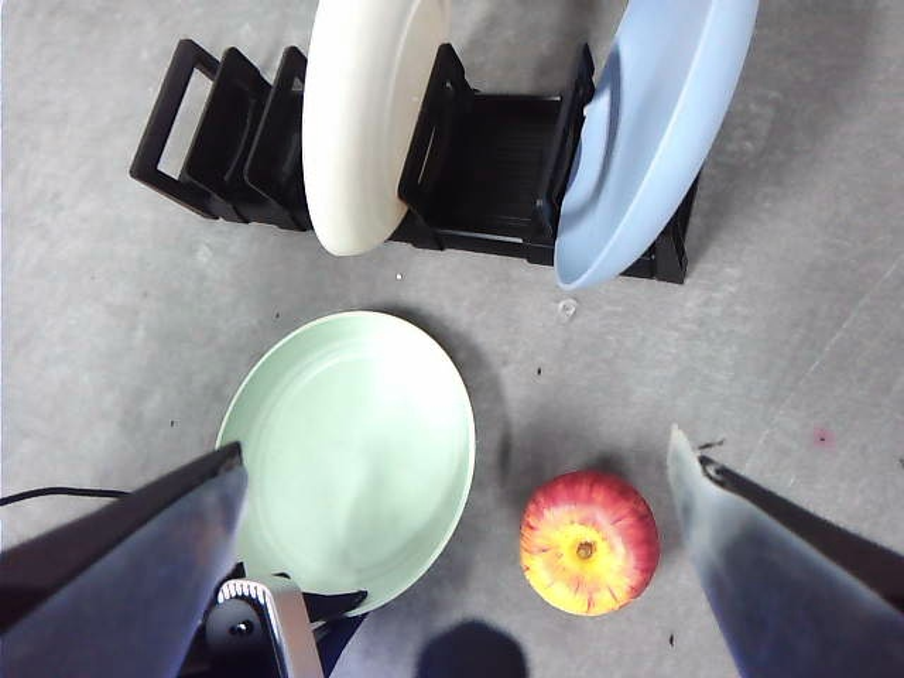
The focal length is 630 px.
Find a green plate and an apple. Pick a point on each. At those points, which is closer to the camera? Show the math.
Green plate: pixel (349, 420), depth ≈ 44.8 cm
Apple: pixel (588, 526), depth ≈ 31.2 cm
Depths: 31.2 < 44.8
Closer to the camera: apple
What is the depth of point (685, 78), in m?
0.23
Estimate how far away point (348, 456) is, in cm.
44.1
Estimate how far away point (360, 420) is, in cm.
44.5
